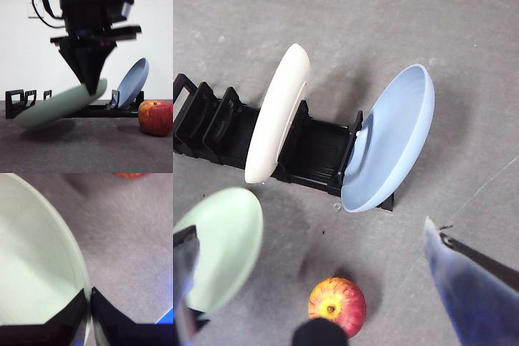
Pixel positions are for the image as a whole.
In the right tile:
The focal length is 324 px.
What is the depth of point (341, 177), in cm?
46.6
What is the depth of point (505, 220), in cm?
43.2
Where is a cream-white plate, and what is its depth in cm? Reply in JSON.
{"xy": [277, 112], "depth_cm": 36.2}
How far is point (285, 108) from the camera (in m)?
0.37
